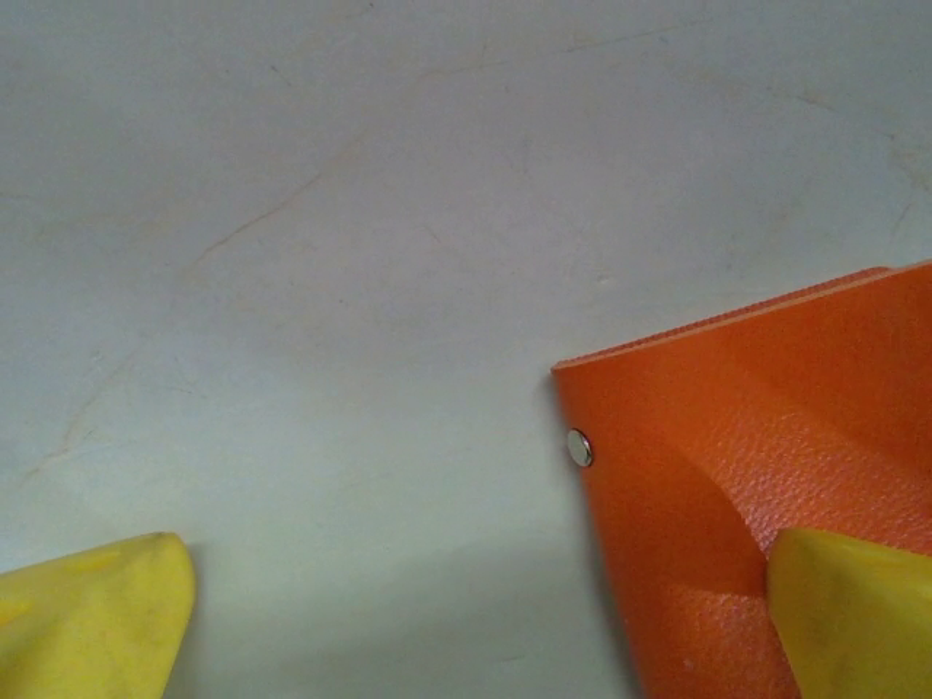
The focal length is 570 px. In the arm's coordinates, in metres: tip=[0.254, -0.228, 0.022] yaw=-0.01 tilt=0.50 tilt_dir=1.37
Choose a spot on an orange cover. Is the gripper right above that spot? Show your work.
Orange cover: at (749, 423)
Going straight down, the gripper lands at: (472, 549)
Gap right in the picture ≈ 0.043 m
Gap up in the picture ≈ 0.022 m
Picture right, in the arm's axes = (cos(yaw), sin(yaw)) = (cos(-0.01), sin(-0.01)) = (1.000, -0.010)
Picture up, in the arm's axes = (-sin(yaw), cos(yaw)) = (0.010, 1.000)
Move = gap right × picture right + gap up × picture up = 0.043 × (1.000, -0.010) + 0.022 × (0.010, 1.000) = (0.043, 0.022) m
Target = tip + move = (0.254, -0.228) + (0.043, 0.022) = (0.297, -0.206) m
Distance to move = √(0.043² + 0.022²) = 0.048 m
Lined up (within 0.02 m)? 0.048 ≥ 0.02, so no
